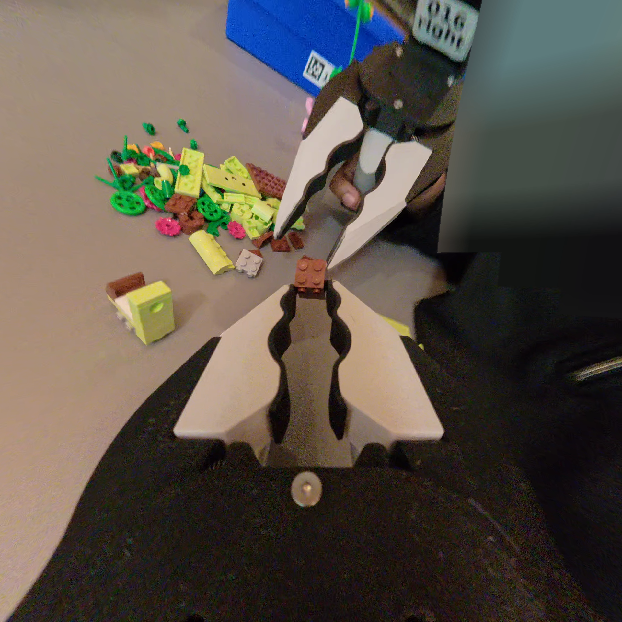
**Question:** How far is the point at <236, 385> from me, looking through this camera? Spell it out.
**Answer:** Seventy-six millimetres.

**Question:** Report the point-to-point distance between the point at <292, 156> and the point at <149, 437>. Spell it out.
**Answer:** Three hundred twenty-one millimetres.

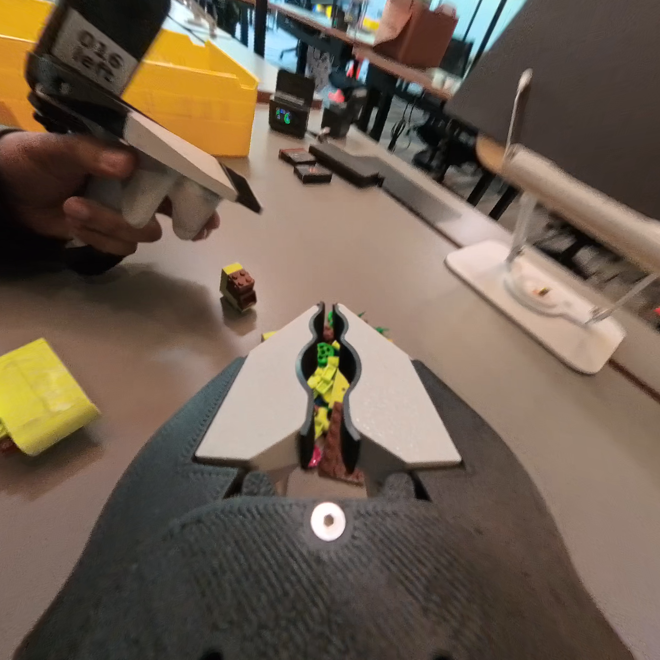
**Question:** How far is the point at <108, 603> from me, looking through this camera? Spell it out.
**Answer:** Forty-one millimetres.

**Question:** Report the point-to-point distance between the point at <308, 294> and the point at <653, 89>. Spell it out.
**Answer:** Three hundred forty-five millimetres.

